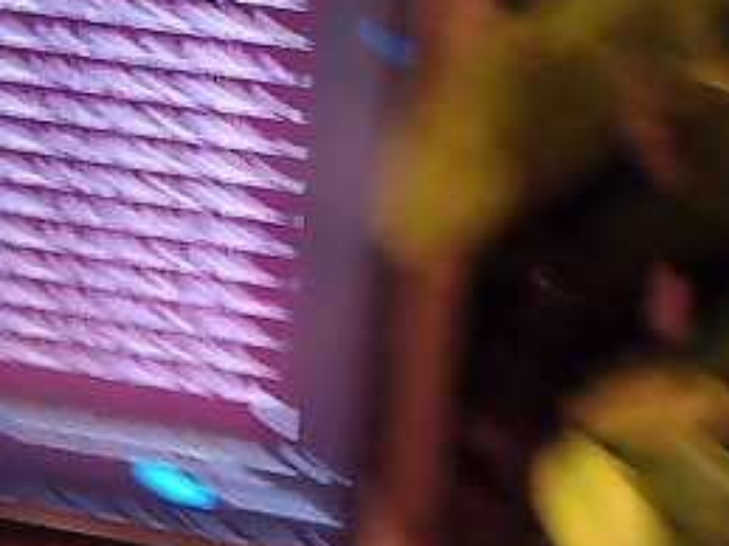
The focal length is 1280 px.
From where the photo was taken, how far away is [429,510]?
55.3 cm

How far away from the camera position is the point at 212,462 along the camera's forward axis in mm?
415

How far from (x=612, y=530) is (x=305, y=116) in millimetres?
155

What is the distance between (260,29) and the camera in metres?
0.357

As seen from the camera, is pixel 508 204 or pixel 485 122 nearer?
pixel 485 122

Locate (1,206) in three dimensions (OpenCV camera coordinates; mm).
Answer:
(-110, -20, 394)

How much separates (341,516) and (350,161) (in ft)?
0.395

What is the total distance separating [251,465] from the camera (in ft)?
1.352

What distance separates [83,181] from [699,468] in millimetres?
200

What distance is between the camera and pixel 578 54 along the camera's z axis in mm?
406

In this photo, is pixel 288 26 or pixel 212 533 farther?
pixel 212 533

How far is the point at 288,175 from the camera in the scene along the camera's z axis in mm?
372

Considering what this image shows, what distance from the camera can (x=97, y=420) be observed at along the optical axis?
418 mm

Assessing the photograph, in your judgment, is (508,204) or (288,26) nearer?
(288,26)

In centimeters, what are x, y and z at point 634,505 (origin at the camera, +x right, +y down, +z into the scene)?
(8.3, 7.1, 38.6)

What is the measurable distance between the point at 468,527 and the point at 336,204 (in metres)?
0.203

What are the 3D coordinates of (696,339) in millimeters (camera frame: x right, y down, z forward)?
(106, 21, 408)

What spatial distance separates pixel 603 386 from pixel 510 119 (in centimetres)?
9.0

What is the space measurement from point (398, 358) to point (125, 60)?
4.68 inches

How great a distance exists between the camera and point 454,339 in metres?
0.511

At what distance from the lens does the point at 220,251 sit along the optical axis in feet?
1.263
